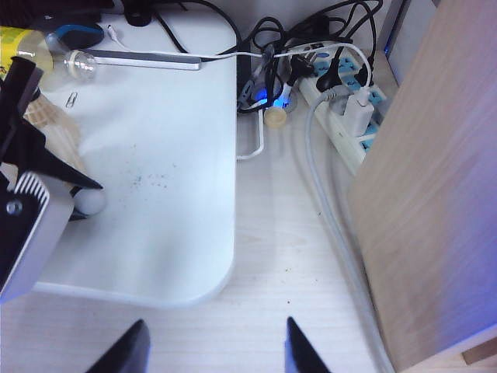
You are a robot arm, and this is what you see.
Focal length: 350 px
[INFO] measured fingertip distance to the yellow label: 0.45 metres
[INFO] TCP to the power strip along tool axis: 0.34 metres
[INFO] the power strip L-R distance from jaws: right 0.13 metres
